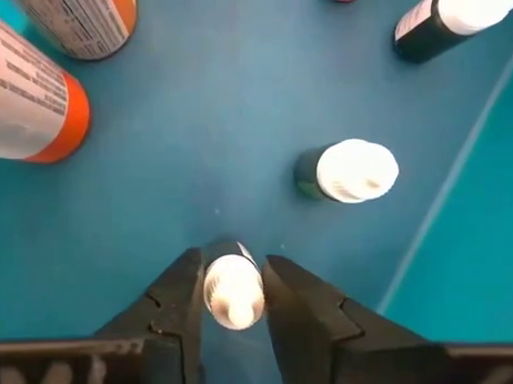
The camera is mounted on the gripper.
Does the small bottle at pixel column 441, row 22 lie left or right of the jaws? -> Right.
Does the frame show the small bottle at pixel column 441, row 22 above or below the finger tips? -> Above.
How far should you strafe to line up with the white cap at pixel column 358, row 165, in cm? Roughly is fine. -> Right by 3 centimeters.
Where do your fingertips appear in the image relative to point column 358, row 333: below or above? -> Above.
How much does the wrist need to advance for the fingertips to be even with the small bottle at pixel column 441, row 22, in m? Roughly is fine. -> 0.02 meters.
